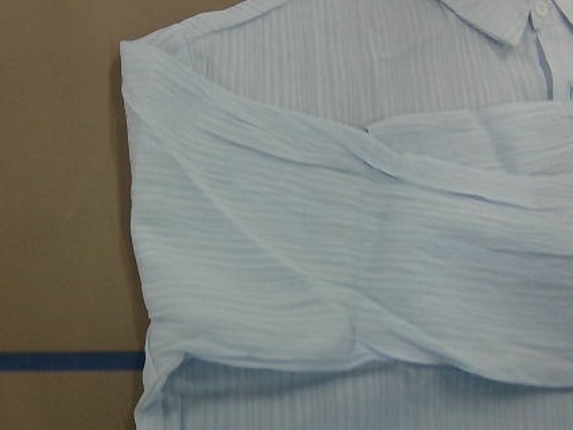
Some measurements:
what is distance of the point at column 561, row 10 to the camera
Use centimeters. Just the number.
46.0
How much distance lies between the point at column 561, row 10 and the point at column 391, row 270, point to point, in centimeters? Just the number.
24.3
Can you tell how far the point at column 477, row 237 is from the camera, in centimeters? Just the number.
37.7
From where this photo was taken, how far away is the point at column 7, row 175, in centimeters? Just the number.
35.2
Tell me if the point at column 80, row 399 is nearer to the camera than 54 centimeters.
yes
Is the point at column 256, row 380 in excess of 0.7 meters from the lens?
no
